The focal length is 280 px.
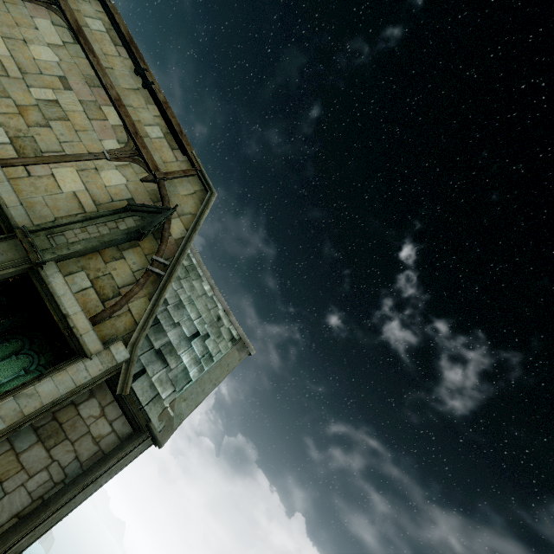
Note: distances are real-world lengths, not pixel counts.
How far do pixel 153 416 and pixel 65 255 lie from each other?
16.3 ft

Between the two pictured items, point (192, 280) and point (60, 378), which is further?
point (192, 280)

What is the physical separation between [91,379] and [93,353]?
63 centimetres

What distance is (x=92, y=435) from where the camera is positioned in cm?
702

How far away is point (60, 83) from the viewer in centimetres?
891

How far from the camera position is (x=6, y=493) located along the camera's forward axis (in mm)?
5898

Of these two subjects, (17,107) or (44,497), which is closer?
(44,497)

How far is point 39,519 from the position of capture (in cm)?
598

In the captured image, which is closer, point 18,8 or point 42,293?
point 42,293

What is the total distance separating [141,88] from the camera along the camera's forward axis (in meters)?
10.8

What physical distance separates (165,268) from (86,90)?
21.8 feet

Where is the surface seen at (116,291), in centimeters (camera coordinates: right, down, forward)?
(-470, 42, 810)

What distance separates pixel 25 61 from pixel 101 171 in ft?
12.7

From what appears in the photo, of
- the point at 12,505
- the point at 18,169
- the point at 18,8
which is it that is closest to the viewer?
the point at 12,505

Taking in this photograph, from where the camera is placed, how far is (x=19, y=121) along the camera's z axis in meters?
7.89

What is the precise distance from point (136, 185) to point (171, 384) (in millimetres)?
6724

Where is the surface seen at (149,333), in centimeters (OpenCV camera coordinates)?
(-411, 182, 891)

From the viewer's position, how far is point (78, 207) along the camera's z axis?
8148 mm

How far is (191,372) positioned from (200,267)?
455 centimetres

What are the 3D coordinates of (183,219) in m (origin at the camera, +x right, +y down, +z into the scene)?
(-3.41, -2.11, 10.16)

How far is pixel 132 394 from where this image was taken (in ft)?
24.8

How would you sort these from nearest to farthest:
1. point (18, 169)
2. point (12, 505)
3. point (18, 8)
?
point (12, 505) < point (18, 169) < point (18, 8)

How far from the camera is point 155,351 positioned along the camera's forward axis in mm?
8820
